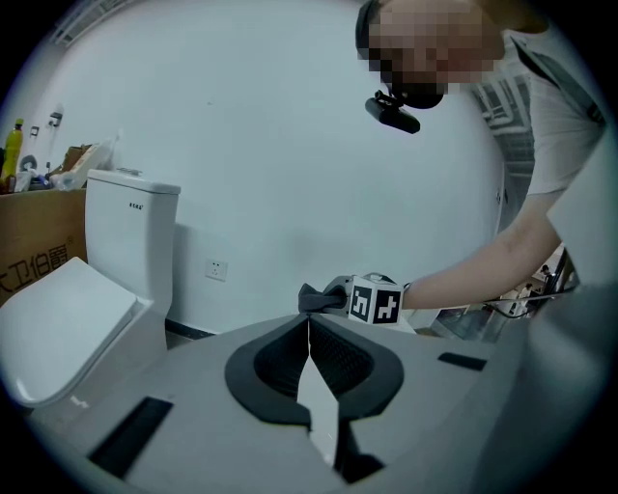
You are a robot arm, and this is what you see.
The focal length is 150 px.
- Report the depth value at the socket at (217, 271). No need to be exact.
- 50 centimeters
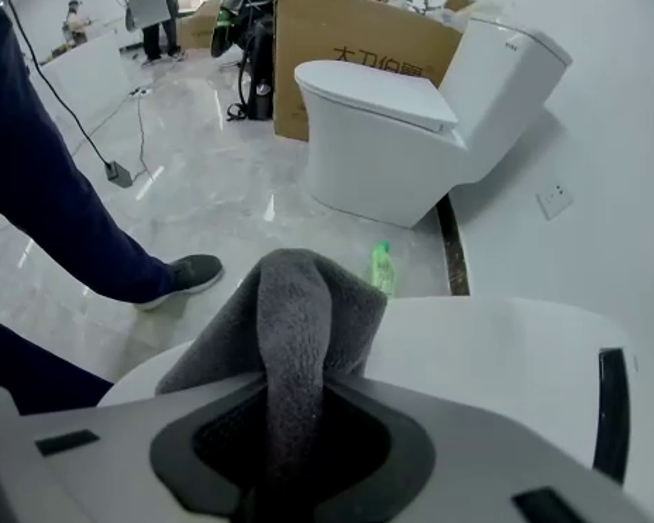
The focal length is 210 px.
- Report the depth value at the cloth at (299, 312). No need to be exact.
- 10 centimeters
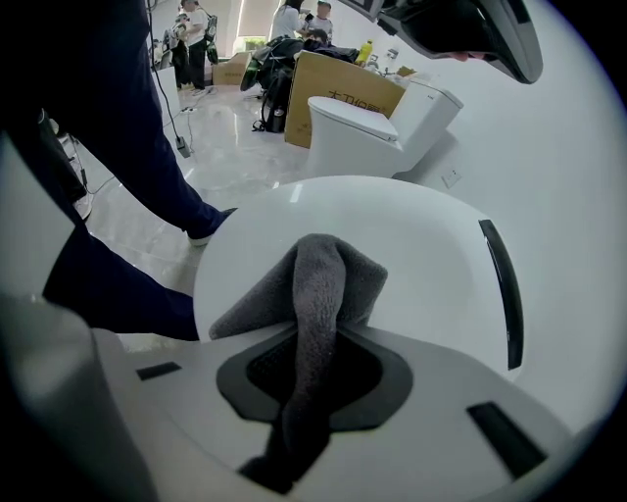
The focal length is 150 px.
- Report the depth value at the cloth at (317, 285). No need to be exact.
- 10 centimeters
